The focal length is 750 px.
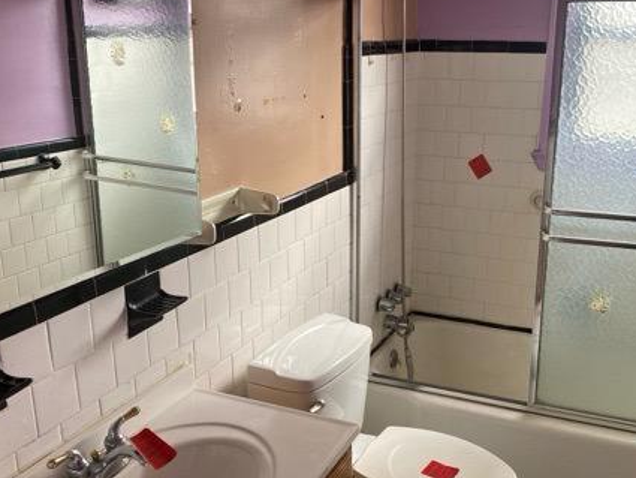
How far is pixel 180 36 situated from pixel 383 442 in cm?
126

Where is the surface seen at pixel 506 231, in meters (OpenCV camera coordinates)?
(0.83, -0.03, 3.26)

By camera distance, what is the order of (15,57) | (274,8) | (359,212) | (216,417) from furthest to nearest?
(359,212)
(274,8)
(216,417)
(15,57)

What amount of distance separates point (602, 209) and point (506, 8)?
44.2 inches

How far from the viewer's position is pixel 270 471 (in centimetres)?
152

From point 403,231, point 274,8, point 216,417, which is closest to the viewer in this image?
point 216,417

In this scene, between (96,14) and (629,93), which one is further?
(629,93)

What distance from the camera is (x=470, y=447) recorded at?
218 cm

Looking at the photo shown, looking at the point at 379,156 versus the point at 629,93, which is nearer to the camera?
the point at 629,93

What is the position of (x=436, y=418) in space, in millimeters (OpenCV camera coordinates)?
(427, 648, 2670)

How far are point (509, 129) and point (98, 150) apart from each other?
2.07 metres

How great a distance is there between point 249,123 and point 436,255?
1.60m

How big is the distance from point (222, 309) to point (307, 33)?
90 centimetres

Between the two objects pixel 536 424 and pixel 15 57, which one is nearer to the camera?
pixel 15 57

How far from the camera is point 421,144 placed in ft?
10.9

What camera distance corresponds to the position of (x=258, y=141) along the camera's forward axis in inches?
83.7

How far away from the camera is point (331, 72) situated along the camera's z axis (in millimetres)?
2497

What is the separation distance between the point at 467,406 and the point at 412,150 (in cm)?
121

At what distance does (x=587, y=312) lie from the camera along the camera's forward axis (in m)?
2.45

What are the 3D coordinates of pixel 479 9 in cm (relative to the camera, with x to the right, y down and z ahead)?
(67, -94, 309)

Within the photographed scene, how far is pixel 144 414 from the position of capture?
1733 mm

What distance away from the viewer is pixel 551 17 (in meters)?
2.97

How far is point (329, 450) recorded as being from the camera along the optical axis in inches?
61.9
